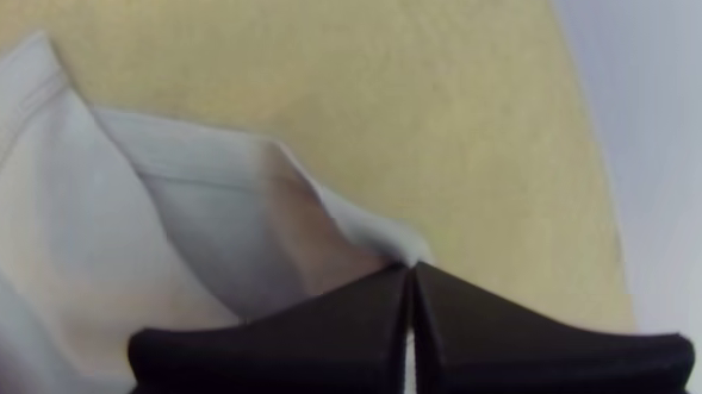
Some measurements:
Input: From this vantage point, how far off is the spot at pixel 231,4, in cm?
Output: Roughly 12.4 cm
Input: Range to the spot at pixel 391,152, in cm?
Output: Roughly 17.0 cm
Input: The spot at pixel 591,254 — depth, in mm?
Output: Roughly 310 mm
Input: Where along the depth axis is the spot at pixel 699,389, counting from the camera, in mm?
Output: Roughly 610 mm
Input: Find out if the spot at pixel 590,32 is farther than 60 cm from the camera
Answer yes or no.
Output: No
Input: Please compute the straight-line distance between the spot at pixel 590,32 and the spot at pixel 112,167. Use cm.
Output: Roughly 41.7 cm
